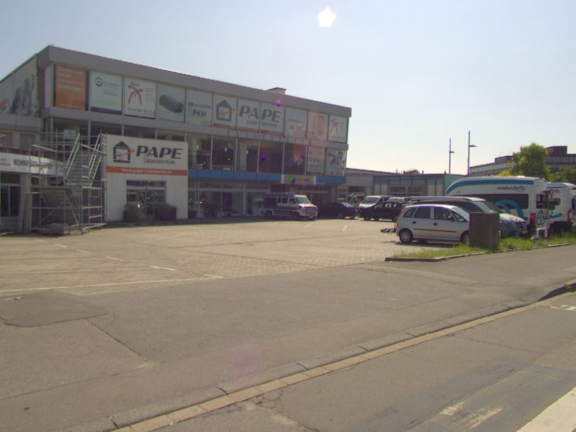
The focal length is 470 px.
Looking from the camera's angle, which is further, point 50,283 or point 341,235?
point 341,235

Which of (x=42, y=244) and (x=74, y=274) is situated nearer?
(x=74, y=274)

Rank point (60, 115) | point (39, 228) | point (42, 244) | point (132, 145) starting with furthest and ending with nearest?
point (132, 145), point (60, 115), point (39, 228), point (42, 244)

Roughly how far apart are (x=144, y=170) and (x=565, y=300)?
27957mm

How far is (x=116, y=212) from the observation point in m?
30.8

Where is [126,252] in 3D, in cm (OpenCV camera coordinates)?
(-576, 123, 1647)

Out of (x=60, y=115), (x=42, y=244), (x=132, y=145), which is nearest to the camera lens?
(x=42, y=244)

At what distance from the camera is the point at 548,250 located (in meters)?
16.9

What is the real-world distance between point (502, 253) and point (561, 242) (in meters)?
6.76

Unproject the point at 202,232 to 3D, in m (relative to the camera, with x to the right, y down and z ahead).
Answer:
(-4.77, 0.87, 26.12)

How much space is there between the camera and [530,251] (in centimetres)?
1641

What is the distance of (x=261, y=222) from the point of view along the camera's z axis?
35.9 m

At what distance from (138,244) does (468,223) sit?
42.6 feet

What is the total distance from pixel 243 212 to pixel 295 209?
576 centimetres

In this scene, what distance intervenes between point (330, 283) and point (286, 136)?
3543 cm

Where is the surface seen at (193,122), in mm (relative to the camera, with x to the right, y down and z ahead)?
(-7391, -6982, 36285)

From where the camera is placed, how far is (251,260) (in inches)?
540

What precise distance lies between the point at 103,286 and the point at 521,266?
10.1 metres

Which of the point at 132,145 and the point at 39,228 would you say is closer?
the point at 39,228

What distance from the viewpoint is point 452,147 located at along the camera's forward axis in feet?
204

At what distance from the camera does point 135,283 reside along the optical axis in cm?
963

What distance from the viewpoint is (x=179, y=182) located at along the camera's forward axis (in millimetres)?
34155

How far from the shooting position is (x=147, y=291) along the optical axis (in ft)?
25.8
